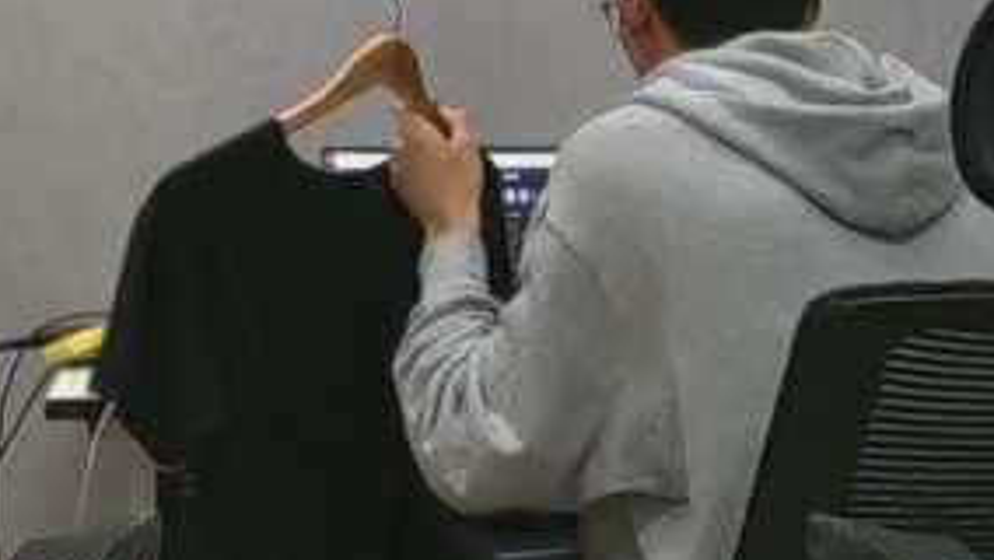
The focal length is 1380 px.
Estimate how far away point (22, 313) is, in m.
1.941
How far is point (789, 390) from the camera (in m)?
0.784
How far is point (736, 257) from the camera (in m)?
0.979
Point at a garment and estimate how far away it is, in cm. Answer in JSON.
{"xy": [775, 173], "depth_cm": 100.3}
